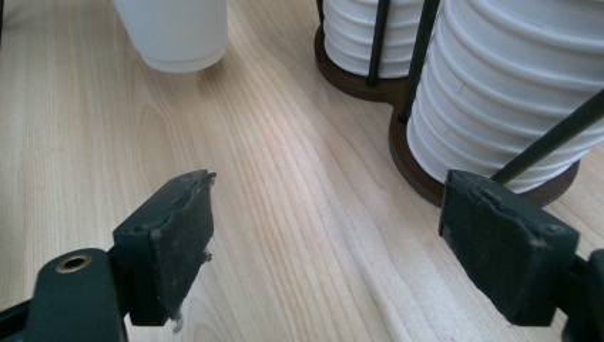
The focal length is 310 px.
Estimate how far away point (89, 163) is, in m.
0.226
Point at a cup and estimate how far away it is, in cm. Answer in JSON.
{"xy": [177, 29], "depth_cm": 19.0}
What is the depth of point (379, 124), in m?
0.214
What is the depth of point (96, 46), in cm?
29.0
